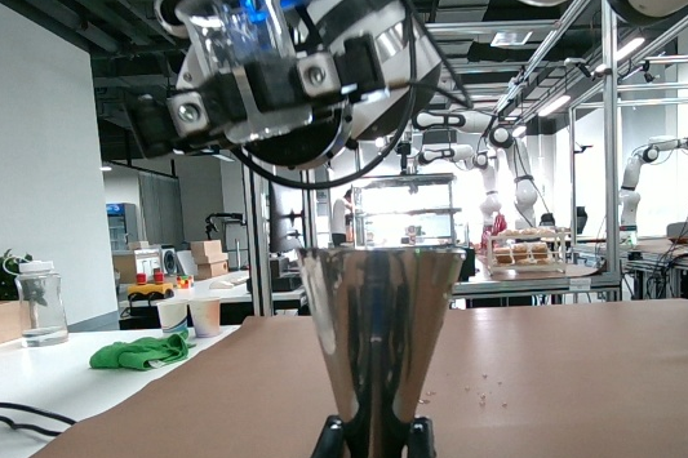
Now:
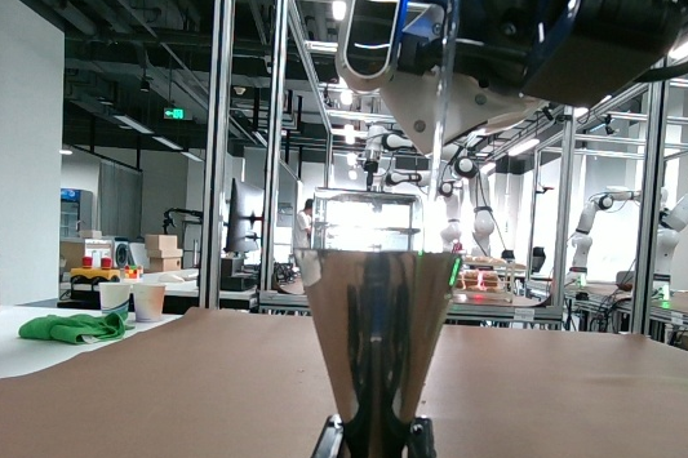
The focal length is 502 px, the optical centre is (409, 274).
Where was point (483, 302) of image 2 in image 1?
[534, 276]
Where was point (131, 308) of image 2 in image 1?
[189, 324]
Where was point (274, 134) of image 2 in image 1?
hidden
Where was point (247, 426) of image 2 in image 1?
hidden
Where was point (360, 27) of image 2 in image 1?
moved
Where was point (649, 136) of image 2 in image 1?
out of view
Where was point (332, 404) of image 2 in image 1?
hidden
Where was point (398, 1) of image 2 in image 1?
moved
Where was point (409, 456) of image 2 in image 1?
on the gripper
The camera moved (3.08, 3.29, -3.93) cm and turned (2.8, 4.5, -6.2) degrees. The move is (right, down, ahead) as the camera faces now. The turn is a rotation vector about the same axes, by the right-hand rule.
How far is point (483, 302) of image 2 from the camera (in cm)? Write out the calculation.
Same point in image 1: (534, 276)
Lens distortion: small
Corrected for the turn = (534, 276) rotated by (-2.8, -4.5, 6.2) degrees = (491, 311)
Shift in y = 311 - 302 = 9 px, too small to triangulate
Depth by eye ~ 206.4 cm
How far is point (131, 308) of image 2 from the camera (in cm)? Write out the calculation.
Same point in image 1: (189, 324)
Lens distortion: small
Corrected for the turn = (189, 324) rotated by (-2.8, -4.5, 6.2) degrees = (133, 324)
Shift in y = 324 - 308 = 16 px
Pixels from centre = 324 - 274 = 50 px
Depth = (focal length * move down - pixels from centre * move ahead) / shift = (502 * 3.29 - 50 * (-3.93)) / 16 = (1651.58 - (-196.5)) / 16 = 1848.08 / 16 = 115.5 cm
